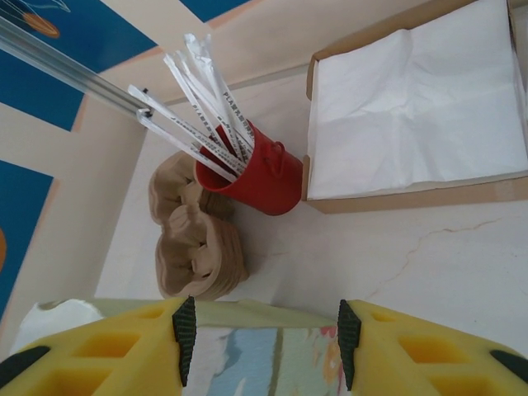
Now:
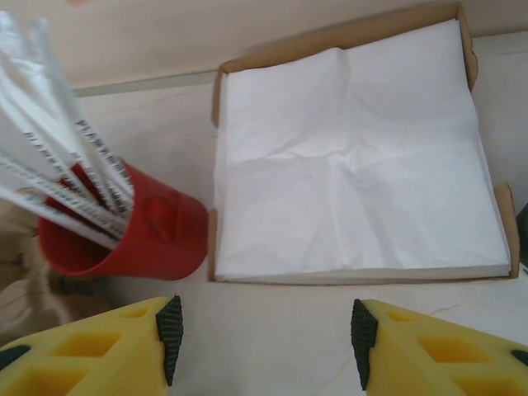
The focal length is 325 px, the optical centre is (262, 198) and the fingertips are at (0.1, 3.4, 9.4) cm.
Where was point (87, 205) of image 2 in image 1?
[224, 152]
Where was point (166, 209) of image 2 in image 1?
[274, 153]
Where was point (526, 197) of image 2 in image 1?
out of view
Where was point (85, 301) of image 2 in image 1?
[220, 221]
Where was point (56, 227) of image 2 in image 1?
[205, 167]
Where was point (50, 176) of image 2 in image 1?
[204, 133]
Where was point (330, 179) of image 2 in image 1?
[393, 126]
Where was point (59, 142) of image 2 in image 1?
[211, 110]
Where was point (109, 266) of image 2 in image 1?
[236, 192]
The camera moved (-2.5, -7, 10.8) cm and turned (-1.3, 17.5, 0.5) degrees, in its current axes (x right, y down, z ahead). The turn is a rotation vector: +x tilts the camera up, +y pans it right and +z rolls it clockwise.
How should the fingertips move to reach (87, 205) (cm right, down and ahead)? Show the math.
Match in image 1: (224, 152)
Lens distortion: small
With the camera's turn undone = (224, 152) rotated by (1.3, -17.5, -0.5) degrees = (115, 141)
Parallax in y = 141 - 205 = -64 px
Pixels from centre = 141 - 198 = -57 px
Depth = (focal length * move down - pixels from centre * move ahead) / parallax = (325 * (-7) - (-57) * 10.8) / (-64) = (-2275 - (-615.6)) / (-64) = -1659.4 / (-64) = 25.9 cm
Right of the camera ≈ -14.1 cm
Down from the camera ≈ 0.6 cm
Offset = (right, down, depth) - fingertips = (-14.1, 0.6, 25.9) - (0.1, 3.4, 9.4) = (-14.2, -2.8, 16.5) cm
Between the fingers? no
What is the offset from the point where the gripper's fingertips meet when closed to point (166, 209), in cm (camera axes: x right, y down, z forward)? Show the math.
Match in image 1: (274, 153)
Lens distortion: small
With the camera's turn undone = (274, 153) rotated by (1.3, -17.5, -0.5) degrees = (172, 144)
Parallax in y = 144 - 209 = -65 px
Pixels from centre = 144 - 198 = -54 px
Depth = (focal length * move down - pixels from centre * move ahead) / parallax = (325 * (-7) - (-54) * 10.8) / (-65) = (-2275 - (-583.2)) / (-65) = -1691.8 / (-65) = 26.0 cm
Right of the camera = (x - centre x) * depth / focal length = (166 - 262) * 26.0 / 325 = -7.7 cm
Down from the camera = (y - centre y) * depth / focal length = (209 - 198) * 26.0 / 325 = 0.9 cm
Offset = (right, down, depth) - fingertips = (-7.7, 0.9, 26.0) - (0.1, 3.4, 9.4) = (-7.8, -2.5, 16.6) cm
Between the fingers? no
